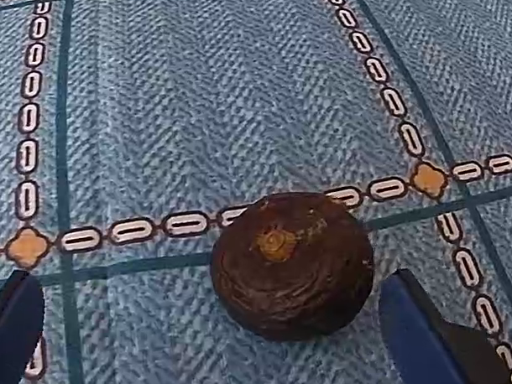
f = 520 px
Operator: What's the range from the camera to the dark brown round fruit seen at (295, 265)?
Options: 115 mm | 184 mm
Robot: 115 mm
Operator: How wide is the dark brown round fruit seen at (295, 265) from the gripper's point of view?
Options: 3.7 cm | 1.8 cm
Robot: 3.7 cm
